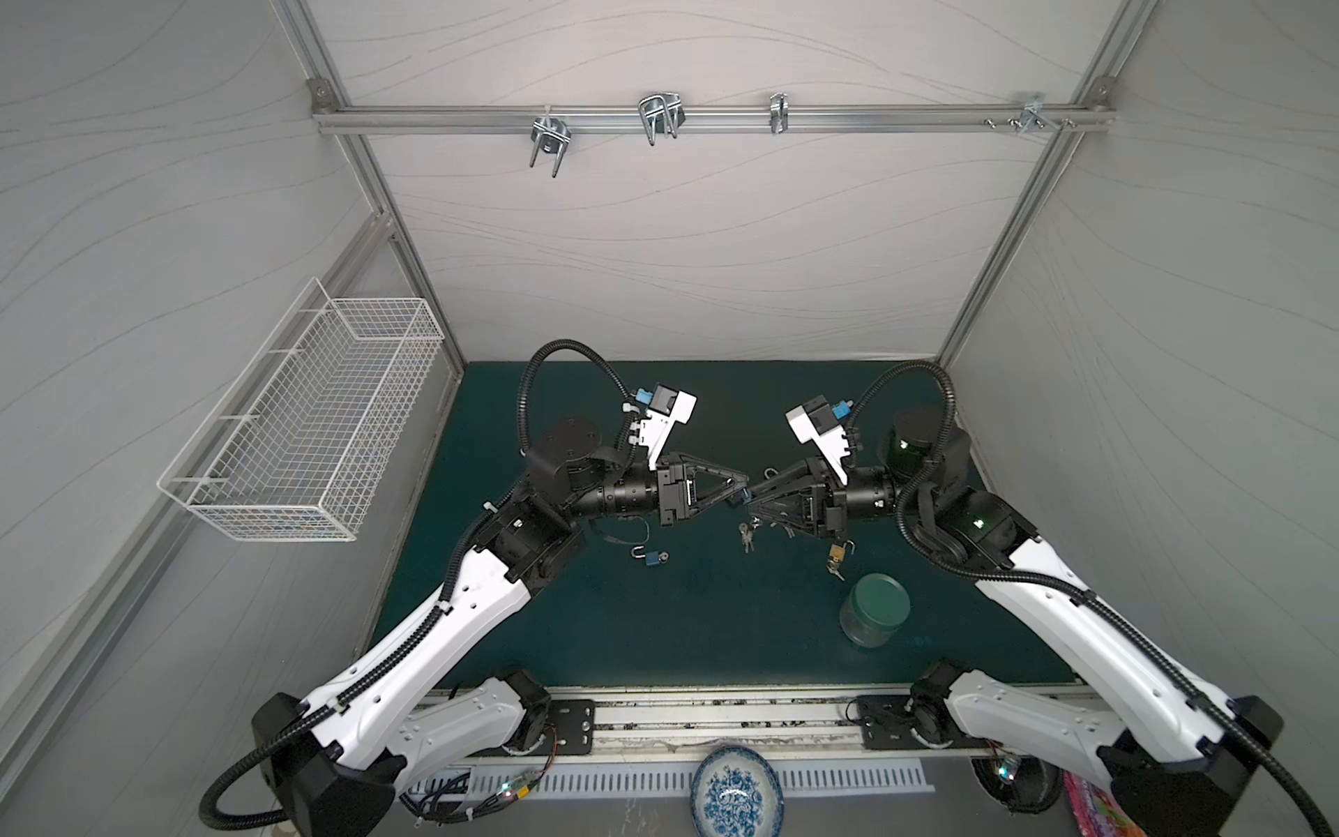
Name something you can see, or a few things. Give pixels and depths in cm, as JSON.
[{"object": "aluminium base rail", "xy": [743, 720], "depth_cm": 77.1}, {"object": "white wire basket", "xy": [302, 444], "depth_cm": 69.7}, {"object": "aluminium crossbar rail", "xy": [1006, 116], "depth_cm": 81.3}, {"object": "brass padlock with keys", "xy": [837, 555], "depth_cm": 92.6}, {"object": "metal bolt clamp", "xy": [1033, 114], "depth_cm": 78.4}, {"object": "blue white patterned plate", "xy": [735, 791], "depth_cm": 69.5}]
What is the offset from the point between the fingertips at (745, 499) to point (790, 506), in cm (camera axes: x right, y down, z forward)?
5.4, 1.0, 1.3
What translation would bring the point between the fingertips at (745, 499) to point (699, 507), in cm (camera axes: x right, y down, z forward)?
-5.5, 0.2, -3.6
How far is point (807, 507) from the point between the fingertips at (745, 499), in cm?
7.0
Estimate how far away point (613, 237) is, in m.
1.004
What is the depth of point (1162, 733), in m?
0.405
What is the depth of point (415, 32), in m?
0.761
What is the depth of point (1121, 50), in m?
0.759
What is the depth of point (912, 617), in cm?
76.5
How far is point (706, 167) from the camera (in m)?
0.902
